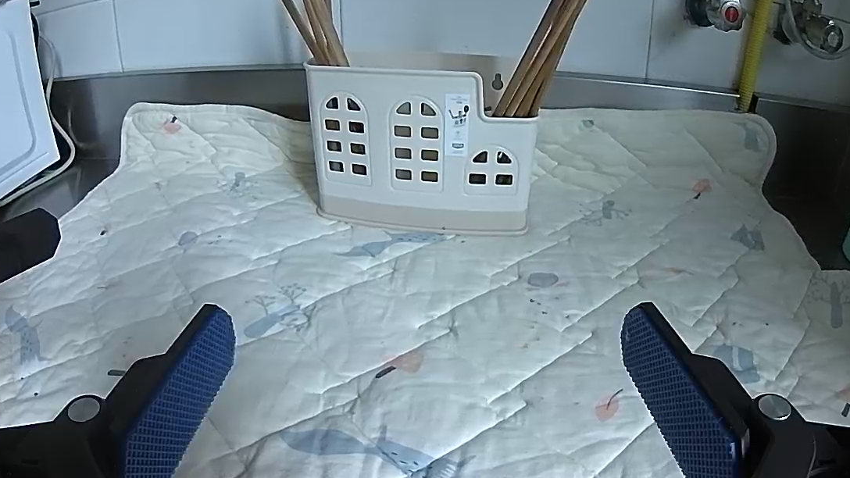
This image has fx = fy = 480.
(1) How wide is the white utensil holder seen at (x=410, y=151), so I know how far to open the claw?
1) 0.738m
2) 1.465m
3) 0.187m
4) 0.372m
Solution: 3)
